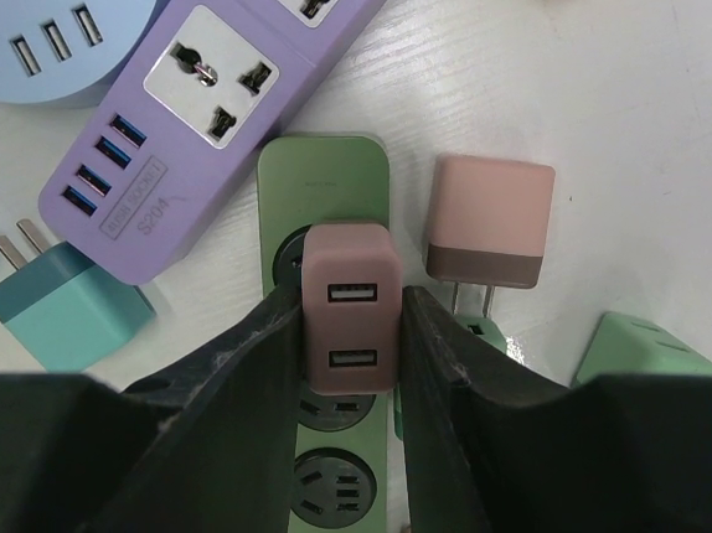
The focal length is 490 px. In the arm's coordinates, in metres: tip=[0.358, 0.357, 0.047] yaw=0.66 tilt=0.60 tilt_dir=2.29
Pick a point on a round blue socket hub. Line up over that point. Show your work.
Round blue socket hub: pixel (58, 6)
Spot straight below the gripper: (352, 292)
Offset right in the picture: about -0.096 m
Offset up in the picture: about 0.085 m
Picture right, in the arm's axes = (cos(yaw), sin(yaw)) = (cos(0.66), sin(0.66)) = (0.790, 0.613)
Picture up, in the arm's axes = (-sin(yaw), cos(yaw)) = (-0.613, 0.790)
Move = offset right * picture right + offset up * picture up = -0.096 * (0.790, 0.613) + 0.085 * (-0.613, 0.790) = (-0.128, 0.008) m
New position = tip + move = (0.358, 0.357) + (-0.128, 0.008) = (0.230, 0.365) m
Distance to move = sqrt((-0.128)^2 + 0.008^2) = 0.128 m
Already lined up (within 0.02 m)? 0.128 >= 0.02, so no
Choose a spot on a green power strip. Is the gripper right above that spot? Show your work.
Green power strip: pixel (318, 179)
Spot straight below the gripper: (352, 292)
Offset right in the picture: about -0.013 m
Offset up in the picture: about 0.030 m
Picture right, in the arm's axes = (cos(yaw), sin(yaw)) = (cos(0.66), sin(0.66)) = (0.790, 0.613)
Picture up, in the arm's axes = (-sin(yaw), cos(yaw)) = (-0.613, 0.790)
Move = offset right * picture right + offset up * picture up = -0.013 * (0.790, 0.613) + 0.030 * (-0.613, 0.790) = (-0.029, 0.016) m
New position = tip + move = (0.358, 0.357) + (-0.029, 0.016) = (0.329, 0.373) m
Distance to move = sqrt((-0.029)^2 + 0.016^2) = 0.033 m
Lined up (within 0.02 m)? 0.033 >= 0.02, so no
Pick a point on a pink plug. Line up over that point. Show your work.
Pink plug: pixel (351, 259)
Spot straight below the gripper: (352, 292)
Offset right in the picture: about 0.001 m
Offset up in the picture: about 0.017 m
Picture right, in the arm's axes = (cos(yaw), sin(yaw)) = (cos(0.66), sin(0.66)) = (0.790, 0.613)
Picture up, in the arm's axes = (-sin(yaw), cos(yaw)) = (-0.613, 0.790)
Move = offset right * picture right + offset up * picture up = 0.001 * (0.790, 0.613) + 0.017 * (-0.613, 0.790) = (-0.010, 0.014) m
New position = tip + move = (0.358, 0.357) + (-0.010, 0.014) = (0.348, 0.371) m
Distance to move = sqrt((-0.010)^2 + 0.014^2) = 0.017 m
Already lined up (within 0.02 m)? 0.017 < 0.02, so yes
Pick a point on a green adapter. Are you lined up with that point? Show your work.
Green adapter: pixel (61, 304)
Spot straight below the gripper: (352, 292)
Offset right in the picture: about -0.112 m
Offset up in the picture: about -0.018 m
Picture right, in the arm's axes = (cos(yaw), sin(yaw)) = (cos(0.66), sin(0.66)) = (0.790, 0.613)
Picture up, in the arm's axes = (-sin(yaw), cos(yaw)) = (-0.613, 0.790)
Move = offset right * picture right + offset up * picture up = -0.112 * (0.790, 0.613) + (-0.018) * (-0.613, 0.790) = (-0.077, -0.083) m
New position = tip + move = (0.358, 0.357) + (-0.077, -0.083) = (0.281, 0.274) m
Distance to move = sqrt((-0.077)^2 + (-0.083)^2) = 0.113 m
Lined up (within 0.02 m)? 0.113 >= 0.02, so no
